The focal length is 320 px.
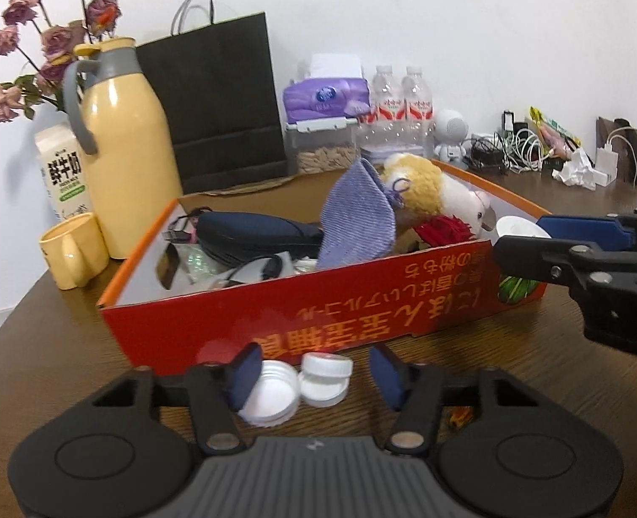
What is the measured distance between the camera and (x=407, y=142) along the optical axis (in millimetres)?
592

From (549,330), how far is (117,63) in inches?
21.60

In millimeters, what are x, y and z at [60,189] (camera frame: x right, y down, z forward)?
(-420, -119, 377)

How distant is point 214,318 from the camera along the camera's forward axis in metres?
0.164

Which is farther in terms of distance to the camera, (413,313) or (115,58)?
(115,58)

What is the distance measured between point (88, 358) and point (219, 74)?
0.443m

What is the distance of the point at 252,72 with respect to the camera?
432mm

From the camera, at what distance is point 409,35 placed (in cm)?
53.0

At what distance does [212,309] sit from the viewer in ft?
0.527

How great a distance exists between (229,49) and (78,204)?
353 millimetres

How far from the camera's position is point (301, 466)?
50 millimetres

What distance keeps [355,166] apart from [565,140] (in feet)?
2.549

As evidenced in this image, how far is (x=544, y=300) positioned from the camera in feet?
0.715

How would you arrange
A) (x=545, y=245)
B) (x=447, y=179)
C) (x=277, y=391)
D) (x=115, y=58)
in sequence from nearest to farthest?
(x=545, y=245) < (x=277, y=391) < (x=447, y=179) < (x=115, y=58)

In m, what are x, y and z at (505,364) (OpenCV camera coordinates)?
(0.123, 0.067, 0.172)

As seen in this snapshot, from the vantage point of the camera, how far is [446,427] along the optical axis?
0.453 ft

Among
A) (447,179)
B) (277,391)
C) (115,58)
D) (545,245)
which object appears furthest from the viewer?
(115,58)

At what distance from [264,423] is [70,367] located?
19.7 cm

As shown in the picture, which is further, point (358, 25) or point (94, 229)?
point (358, 25)

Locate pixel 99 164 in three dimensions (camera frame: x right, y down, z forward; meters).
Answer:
(-0.277, -0.123, 0.316)

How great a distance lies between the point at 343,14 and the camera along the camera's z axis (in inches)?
19.42

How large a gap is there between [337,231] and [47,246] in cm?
36.6

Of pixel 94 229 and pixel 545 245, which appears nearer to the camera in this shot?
pixel 545 245
